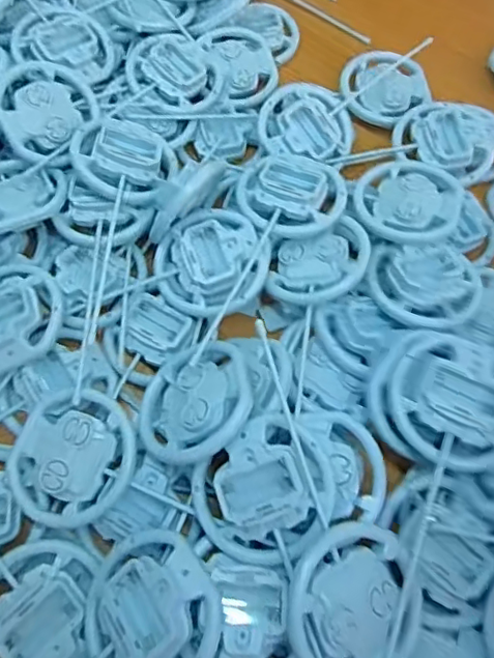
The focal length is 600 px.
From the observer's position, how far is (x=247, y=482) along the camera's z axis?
45.0 centimetres

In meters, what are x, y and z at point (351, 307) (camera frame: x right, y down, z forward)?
(0.094, -0.021, 0.541)

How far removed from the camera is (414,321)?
0.54m

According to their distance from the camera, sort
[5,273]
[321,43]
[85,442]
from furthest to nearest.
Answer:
[321,43], [5,273], [85,442]

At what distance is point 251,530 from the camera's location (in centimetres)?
44.7

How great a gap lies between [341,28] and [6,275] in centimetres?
51.7

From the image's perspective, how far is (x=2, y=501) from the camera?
489mm

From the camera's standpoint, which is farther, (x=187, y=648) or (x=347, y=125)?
(x=347, y=125)

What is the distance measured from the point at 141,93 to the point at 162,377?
0.31 meters

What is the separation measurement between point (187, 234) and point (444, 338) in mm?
239

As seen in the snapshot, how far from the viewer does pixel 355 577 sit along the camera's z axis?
17.45 inches

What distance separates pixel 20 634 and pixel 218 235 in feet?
1.13

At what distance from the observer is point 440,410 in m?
0.47

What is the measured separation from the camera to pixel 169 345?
536mm

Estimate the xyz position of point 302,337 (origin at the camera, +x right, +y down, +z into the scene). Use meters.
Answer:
(0.048, 0.006, 0.525)

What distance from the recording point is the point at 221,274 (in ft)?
1.71

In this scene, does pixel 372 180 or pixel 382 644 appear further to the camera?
pixel 372 180

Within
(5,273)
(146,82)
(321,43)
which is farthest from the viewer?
(321,43)

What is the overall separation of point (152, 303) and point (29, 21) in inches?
13.23

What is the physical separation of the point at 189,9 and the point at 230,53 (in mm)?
78

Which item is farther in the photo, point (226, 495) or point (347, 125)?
point (347, 125)

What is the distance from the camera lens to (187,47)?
631mm

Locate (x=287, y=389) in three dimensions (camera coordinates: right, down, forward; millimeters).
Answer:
(32, 47, 495)
